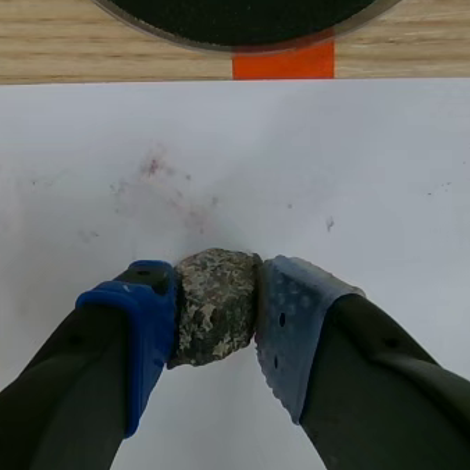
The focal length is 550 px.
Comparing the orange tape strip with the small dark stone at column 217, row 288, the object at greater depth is the small dark stone.
